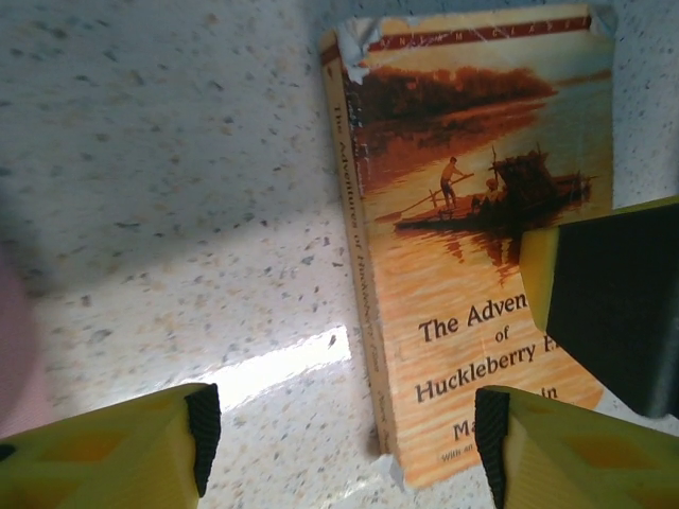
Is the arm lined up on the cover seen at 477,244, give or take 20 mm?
no
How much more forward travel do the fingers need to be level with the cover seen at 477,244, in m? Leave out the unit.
0.072
